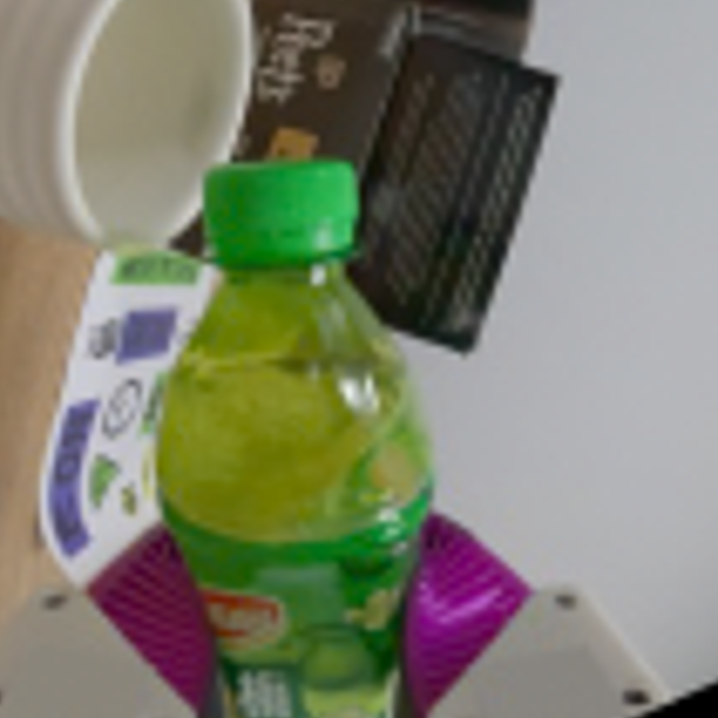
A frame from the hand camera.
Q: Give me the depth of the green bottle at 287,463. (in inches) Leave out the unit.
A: 3.6
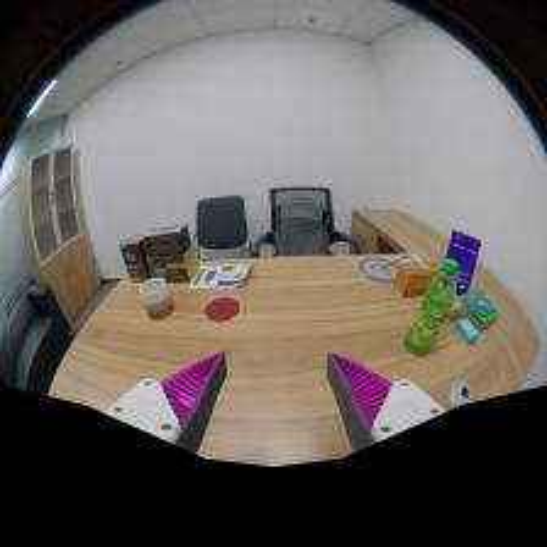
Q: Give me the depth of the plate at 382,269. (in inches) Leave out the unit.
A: 25.3
